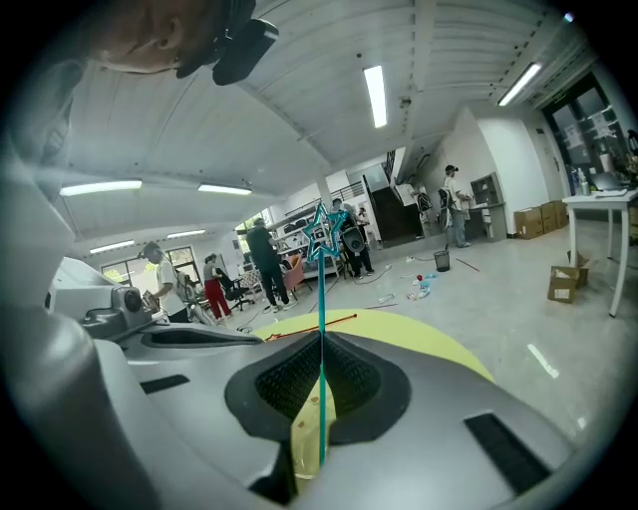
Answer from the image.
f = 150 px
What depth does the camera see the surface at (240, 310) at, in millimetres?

3472

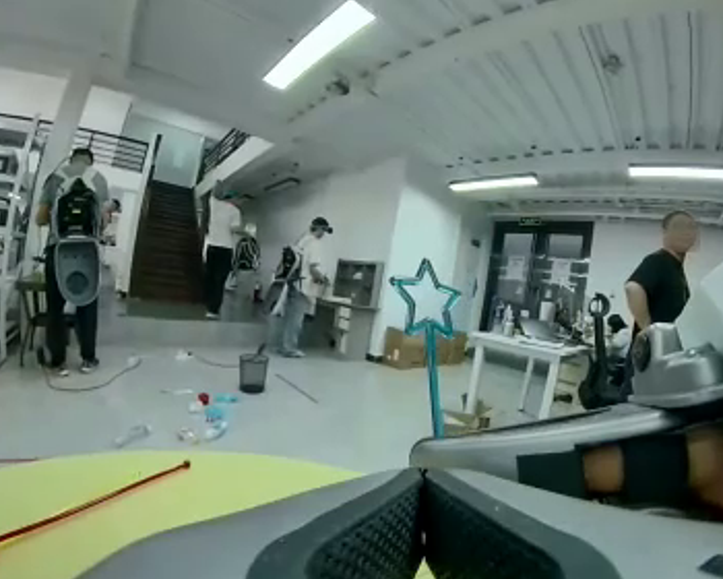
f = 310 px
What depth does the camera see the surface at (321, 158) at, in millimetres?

4910

